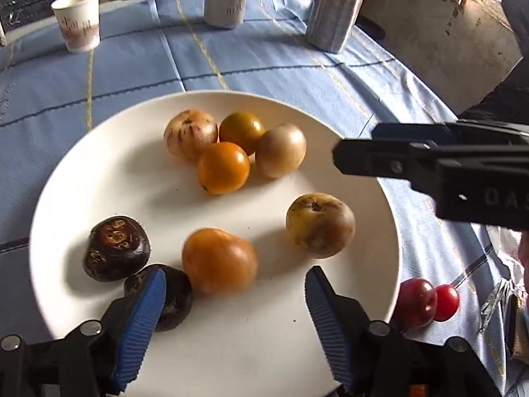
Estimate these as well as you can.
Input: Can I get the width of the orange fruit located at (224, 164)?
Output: around 3.7cm
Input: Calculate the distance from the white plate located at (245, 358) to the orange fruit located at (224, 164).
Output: around 12.8cm
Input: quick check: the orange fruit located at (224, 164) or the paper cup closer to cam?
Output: the orange fruit
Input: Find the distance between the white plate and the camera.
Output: around 15.3cm
